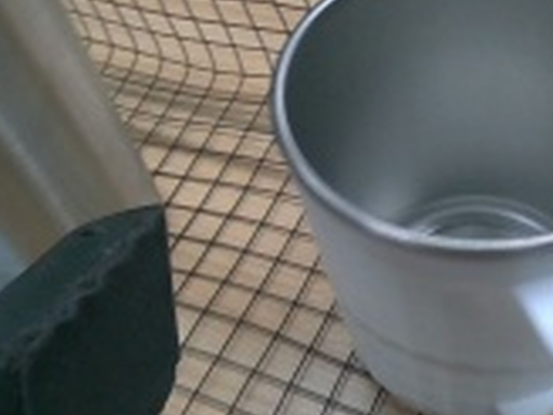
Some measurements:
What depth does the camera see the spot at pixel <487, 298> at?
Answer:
0.130 m
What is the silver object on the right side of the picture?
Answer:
It is a metal cup.
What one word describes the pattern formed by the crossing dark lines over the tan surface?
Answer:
Grid
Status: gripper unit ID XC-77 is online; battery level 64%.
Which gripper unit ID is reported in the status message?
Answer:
Unit ID XC-77
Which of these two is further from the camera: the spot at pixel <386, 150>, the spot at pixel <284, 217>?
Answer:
the spot at pixel <284, 217>
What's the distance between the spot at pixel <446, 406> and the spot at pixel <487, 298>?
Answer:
0.066 m
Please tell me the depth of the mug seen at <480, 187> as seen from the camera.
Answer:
0.230 m
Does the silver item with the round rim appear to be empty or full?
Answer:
It appears to be empty.
